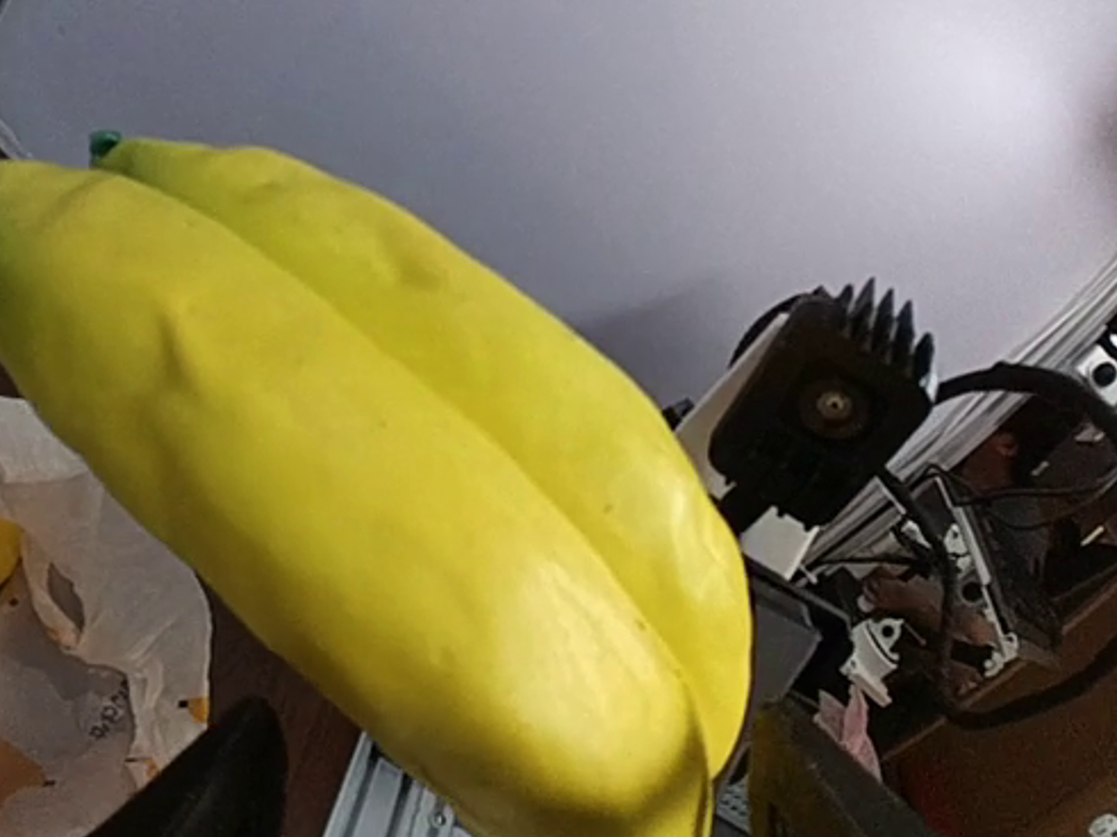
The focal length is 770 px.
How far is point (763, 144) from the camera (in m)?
0.604
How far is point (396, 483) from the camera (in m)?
0.074
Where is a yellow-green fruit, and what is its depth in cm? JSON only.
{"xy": [385, 549], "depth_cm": 7.1}
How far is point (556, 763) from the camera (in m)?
0.070
